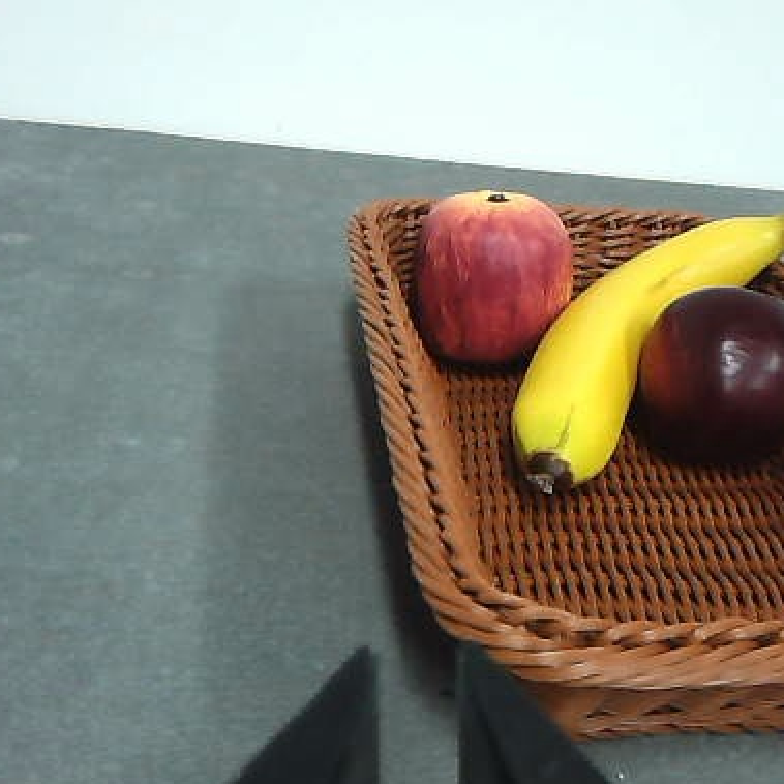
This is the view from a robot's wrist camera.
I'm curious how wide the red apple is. 6.6 cm
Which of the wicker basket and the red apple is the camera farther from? the red apple
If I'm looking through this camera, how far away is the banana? 36.8 cm
